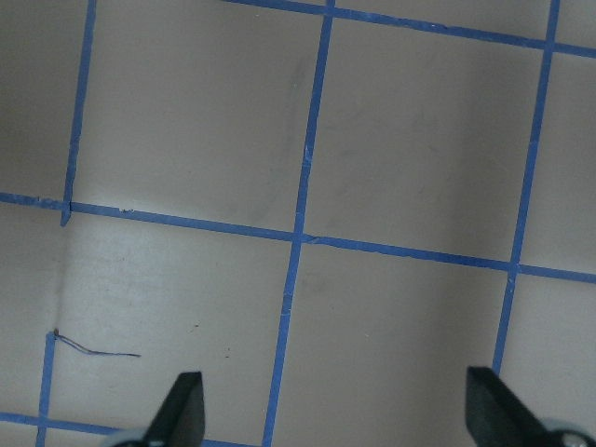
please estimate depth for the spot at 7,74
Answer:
44.7 cm
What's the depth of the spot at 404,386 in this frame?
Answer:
47.6 cm
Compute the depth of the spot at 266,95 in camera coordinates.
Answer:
45.4 cm
